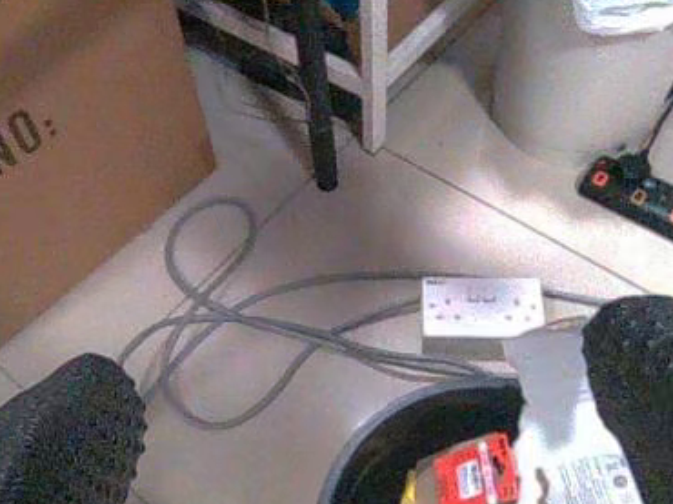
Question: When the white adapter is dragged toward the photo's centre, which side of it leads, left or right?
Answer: left

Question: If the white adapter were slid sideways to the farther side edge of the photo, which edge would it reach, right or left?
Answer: left

